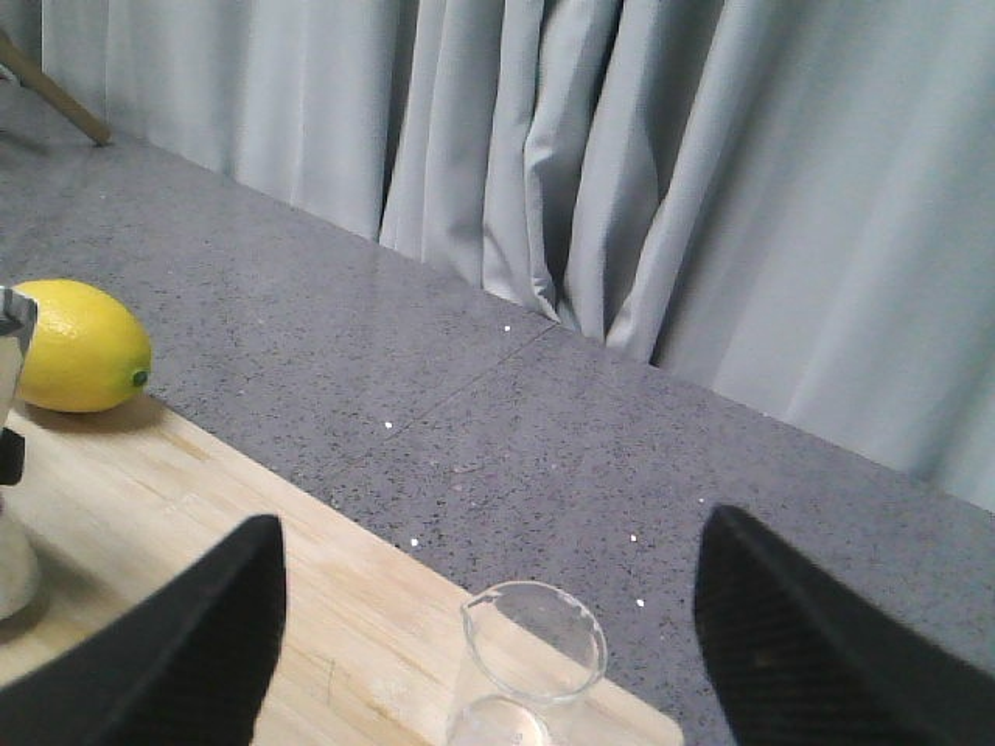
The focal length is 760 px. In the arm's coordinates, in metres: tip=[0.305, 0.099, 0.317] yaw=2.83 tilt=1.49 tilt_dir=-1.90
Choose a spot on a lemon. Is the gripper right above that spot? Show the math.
Lemon: at (87, 361)
Spot straight below the gripper: below the picture
Offset right in the picture ~ -0.181 m
Offset up in the picture ~ 0.241 m
Picture right, in the arm's axes = (cos(yaw), sin(yaw)) = (cos(2.83), sin(2.83)) = (-0.952, 0.307)
Picture up, in the arm's axes = (-sin(yaw), cos(yaw)) = (-0.307, -0.952)
Move = offset right * picture right + offset up * picture up = -0.181 * (-0.952, 0.307) + 0.241 * (-0.307, -0.952) = (0.098, -0.285) m
Goal = tip + move = (0.305, 0.099) + (0.098, -0.285) = (0.403, -0.186) m
Distance to move = sqrt(0.098**2 + (-0.285)**2) = 0.301 m
Lined up (within 0.02 m)? 0.301 >= 0.02, so no
